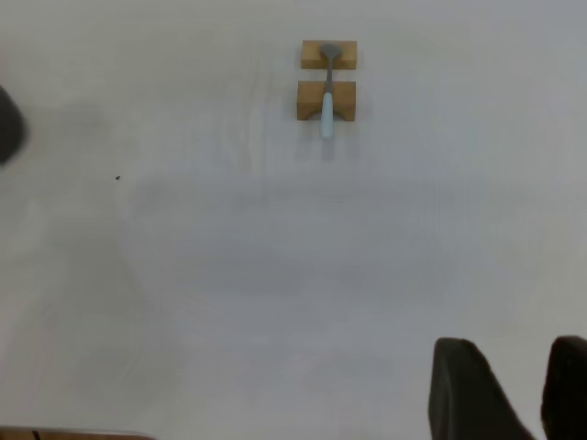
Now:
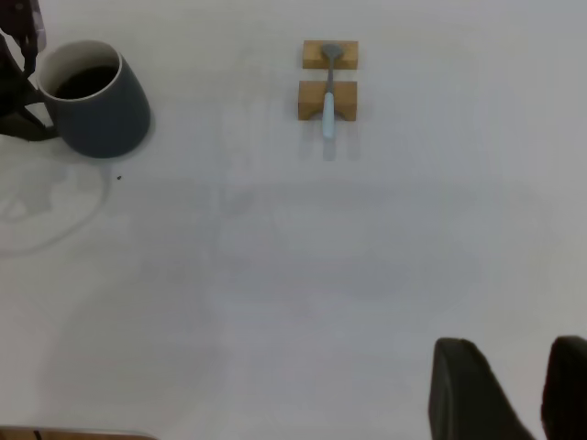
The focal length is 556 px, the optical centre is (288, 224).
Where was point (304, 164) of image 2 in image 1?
[302, 164]
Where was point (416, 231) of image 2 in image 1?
[415, 231]
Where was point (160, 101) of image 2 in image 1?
[158, 101]
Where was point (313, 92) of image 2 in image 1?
[312, 92]
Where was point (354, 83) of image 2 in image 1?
[353, 83]
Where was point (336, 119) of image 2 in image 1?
[335, 119]
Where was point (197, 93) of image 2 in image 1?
[195, 93]
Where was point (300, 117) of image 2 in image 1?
[298, 117]
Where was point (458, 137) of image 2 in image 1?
[457, 137]
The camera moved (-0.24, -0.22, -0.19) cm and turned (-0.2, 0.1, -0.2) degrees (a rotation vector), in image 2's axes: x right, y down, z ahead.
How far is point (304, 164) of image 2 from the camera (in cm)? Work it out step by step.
Same point in image 1: (302, 164)
Lens distortion: small
Corrected for the turn = (302, 164) rotated by (0.2, -0.1, 0.2) degrees = (301, 162)
Disparity in x = 301 - 304 = -3 px, too small to triangulate
Estimated depth ≈ 57.1 cm
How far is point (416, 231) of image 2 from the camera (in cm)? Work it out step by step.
Same point in image 1: (415, 231)
Lens distortion: small
Corrected for the turn = (415, 231) rotated by (0.2, -0.1, 0.2) degrees = (414, 229)
Disparity in x = 414 - 416 = -2 px, too small to triangulate
Estimated depth ≈ 53.4 cm
